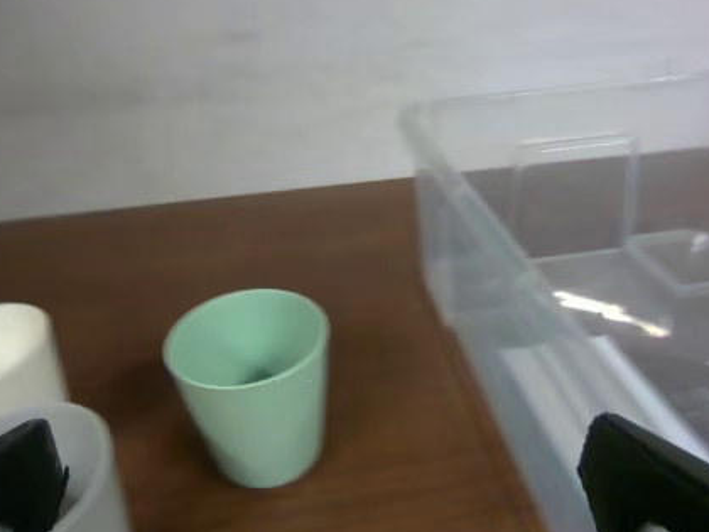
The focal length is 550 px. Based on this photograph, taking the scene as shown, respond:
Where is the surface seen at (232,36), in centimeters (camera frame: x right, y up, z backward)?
(-12.5, 23.3, -54.5)

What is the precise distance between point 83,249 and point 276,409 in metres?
0.385

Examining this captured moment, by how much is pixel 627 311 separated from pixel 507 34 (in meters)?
0.327

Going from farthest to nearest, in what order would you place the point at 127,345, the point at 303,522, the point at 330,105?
the point at 330,105, the point at 127,345, the point at 303,522

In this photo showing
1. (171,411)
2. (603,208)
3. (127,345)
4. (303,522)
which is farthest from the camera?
(603,208)

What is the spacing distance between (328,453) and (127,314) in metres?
0.221

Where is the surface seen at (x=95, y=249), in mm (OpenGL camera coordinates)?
(-261, 17, -537)

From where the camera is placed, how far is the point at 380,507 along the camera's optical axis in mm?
277

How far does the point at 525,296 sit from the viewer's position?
0.693ft

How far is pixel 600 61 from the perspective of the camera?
59.5 cm

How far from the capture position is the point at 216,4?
530 mm

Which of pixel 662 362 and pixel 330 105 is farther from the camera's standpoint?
pixel 330 105

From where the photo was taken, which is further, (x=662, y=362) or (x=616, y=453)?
(x=662, y=362)

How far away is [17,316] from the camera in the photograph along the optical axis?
0.983ft

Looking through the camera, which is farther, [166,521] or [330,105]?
[330,105]

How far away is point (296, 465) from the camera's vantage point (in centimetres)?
28.4

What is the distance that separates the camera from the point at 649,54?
23.49 inches

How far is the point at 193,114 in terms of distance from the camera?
22.81 inches

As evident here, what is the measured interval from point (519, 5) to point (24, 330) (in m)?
0.532

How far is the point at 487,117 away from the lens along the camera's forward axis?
1.309ft

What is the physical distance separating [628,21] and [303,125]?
1.177ft

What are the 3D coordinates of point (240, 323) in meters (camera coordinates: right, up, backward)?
(-0.064, -0.032, -0.302)

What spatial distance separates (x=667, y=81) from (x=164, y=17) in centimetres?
45.0
